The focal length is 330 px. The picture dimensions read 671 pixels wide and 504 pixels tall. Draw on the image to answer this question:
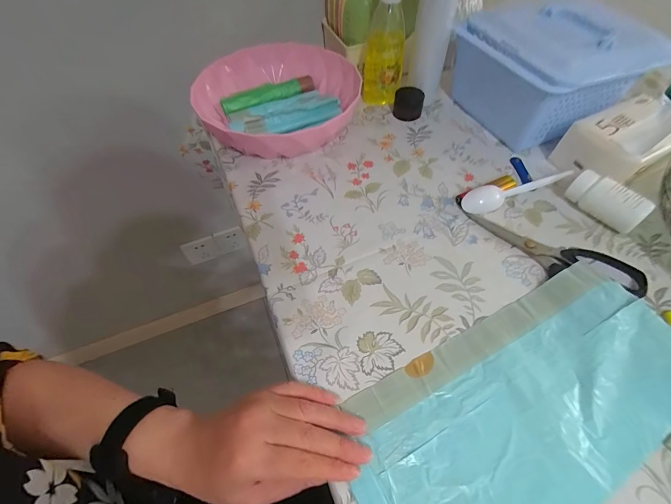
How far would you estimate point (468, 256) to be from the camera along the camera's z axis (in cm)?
36.7

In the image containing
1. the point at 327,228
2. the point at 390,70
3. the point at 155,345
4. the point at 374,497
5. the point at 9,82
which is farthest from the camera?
the point at 155,345

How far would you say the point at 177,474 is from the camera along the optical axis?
10.50 inches

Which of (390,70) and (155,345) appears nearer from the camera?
(390,70)

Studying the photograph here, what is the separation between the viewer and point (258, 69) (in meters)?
0.55

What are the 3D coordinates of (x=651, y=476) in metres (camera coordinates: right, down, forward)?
(0.238, 0.169, 0.250)

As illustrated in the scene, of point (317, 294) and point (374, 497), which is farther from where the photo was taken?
point (317, 294)

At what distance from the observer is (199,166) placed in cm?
69.1

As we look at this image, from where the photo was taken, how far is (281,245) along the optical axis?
1.263 ft

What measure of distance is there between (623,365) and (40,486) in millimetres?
480

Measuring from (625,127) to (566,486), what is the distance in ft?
1.27

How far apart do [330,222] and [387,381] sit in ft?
0.63

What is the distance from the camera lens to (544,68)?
0.39 m

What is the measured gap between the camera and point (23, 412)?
28.2 centimetres

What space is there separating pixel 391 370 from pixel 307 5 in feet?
3.07

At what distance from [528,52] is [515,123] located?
0.267 feet

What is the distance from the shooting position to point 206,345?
3.762 ft

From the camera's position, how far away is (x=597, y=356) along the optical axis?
29.4 cm

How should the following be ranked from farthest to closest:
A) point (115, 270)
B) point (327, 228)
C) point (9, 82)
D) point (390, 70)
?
1. point (115, 270)
2. point (9, 82)
3. point (390, 70)
4. point (327, 228)

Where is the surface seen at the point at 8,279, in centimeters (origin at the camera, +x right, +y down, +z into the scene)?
(-75.1, 6.2, 76.2)

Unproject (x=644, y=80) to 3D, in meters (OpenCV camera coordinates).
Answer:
(0.518, -0.286, 0.555)

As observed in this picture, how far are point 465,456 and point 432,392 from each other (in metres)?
0.05

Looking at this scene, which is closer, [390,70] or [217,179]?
[390,70]
